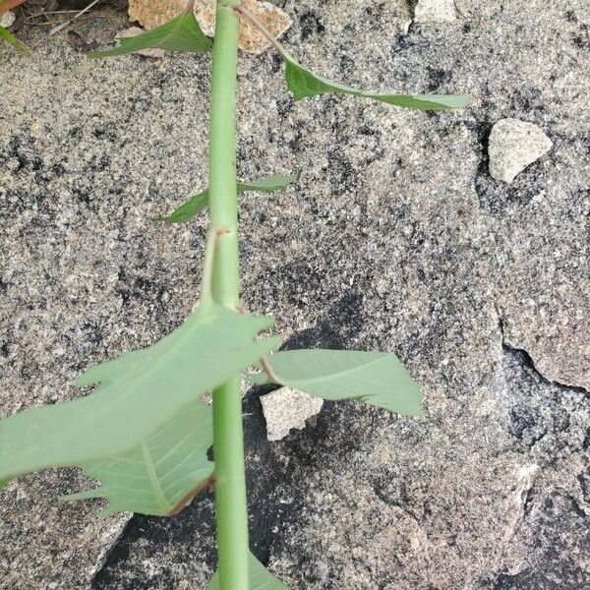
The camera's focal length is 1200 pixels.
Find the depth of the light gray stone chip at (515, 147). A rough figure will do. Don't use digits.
four hundred fifty-five millimetres
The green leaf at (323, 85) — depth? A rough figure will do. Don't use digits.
three hundred eighty-one millimetres
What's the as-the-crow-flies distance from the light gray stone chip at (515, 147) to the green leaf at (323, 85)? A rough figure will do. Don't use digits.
one hundred six millimetres
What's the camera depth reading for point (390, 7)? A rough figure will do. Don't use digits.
four hundred sixty-eight millimetres
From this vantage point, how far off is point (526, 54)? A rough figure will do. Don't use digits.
four hundred sixty-three millimetres
